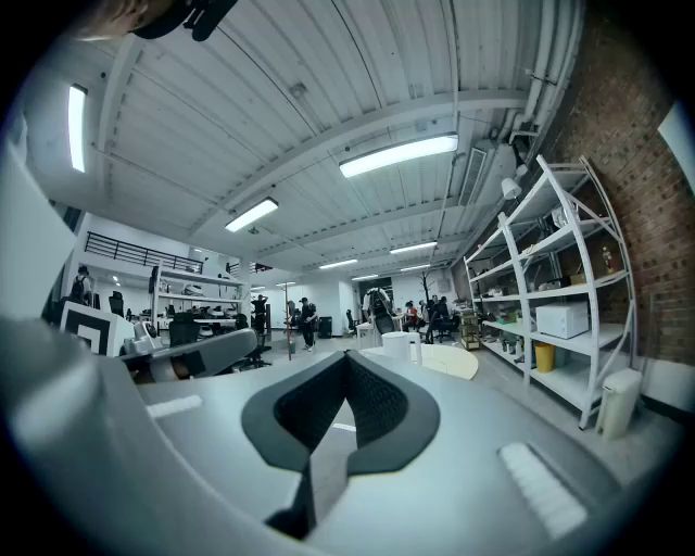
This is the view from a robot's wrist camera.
The kettle @ <399, 345> or the table @ <450, 359>, farther from camera?

the table

Work out which of pixel <281, 185> and pixel <269, 135> is closer to the camera.

pixel <269, 135>

What is the distance between the camera and pixel <455, 331>? Answer in meters. Round it.

about 4.4 m

what is distance of pixel <387, 187> to the camera
Answer in meters. Round it.

about 2.4 m

Which one is farther, camera-wise: pixel <273, 184> or pixel <471, 214>?

pixel <471, 214>

